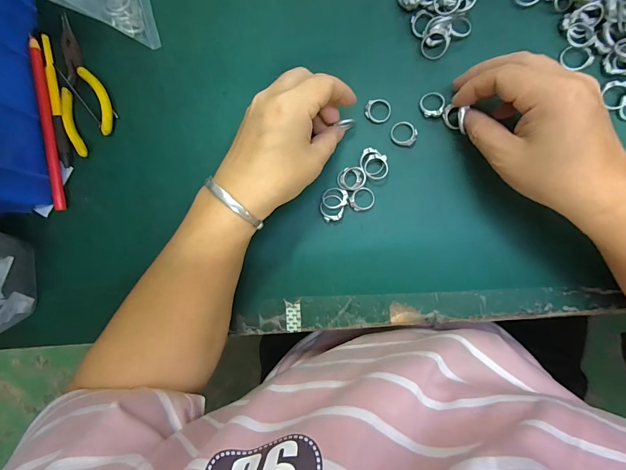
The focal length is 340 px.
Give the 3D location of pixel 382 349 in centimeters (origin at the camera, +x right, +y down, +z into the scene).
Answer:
(5.2, 8.7, 25.8)

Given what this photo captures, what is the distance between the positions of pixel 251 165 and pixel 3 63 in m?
0.25

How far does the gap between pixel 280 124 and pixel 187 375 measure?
18.7 centimetres

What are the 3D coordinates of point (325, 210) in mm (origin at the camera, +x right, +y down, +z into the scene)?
(11, -21, 288)

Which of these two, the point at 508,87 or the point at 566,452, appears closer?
the point at 566,452

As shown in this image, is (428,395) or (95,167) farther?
(95,167)

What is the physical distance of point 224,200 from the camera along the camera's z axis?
0.22 meters

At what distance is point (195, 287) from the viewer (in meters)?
0.23

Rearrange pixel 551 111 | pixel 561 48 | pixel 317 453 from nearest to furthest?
pixel 317 453
pixel 551 111
pixel 561 48

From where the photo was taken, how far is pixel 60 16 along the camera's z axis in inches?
12.13

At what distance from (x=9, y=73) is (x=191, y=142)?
0.534ft

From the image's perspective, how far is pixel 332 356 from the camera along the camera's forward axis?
0.842 ft

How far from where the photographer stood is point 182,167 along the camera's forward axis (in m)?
0.30

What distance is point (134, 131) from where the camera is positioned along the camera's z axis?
0.30 m

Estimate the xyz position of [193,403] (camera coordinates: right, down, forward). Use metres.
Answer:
(-0.081, 0.113, 0.225)

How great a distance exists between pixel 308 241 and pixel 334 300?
0.06 metres

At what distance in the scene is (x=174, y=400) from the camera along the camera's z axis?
0.21m

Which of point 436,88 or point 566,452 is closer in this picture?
point 566,452

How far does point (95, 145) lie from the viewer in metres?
0.30

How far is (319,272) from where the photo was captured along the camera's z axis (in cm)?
29.1

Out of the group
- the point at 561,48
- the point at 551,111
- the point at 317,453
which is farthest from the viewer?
the point at 561,48

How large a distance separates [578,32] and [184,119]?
33.8 cm

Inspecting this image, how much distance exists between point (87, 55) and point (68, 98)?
0.149ft
